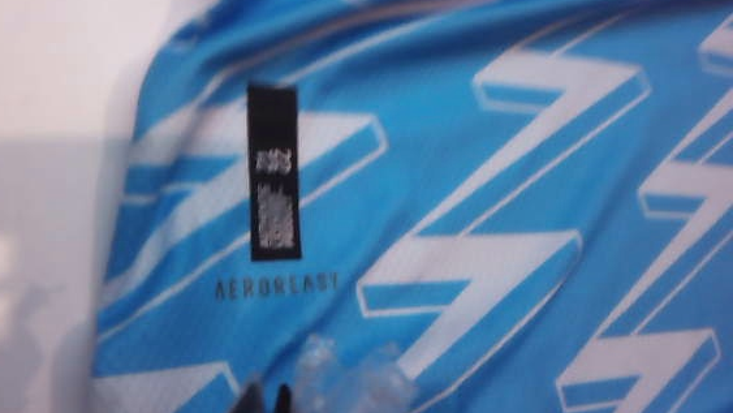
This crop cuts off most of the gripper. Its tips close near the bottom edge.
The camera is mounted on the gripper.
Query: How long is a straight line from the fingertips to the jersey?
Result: 0.152 m
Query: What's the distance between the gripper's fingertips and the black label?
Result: 0.088 m
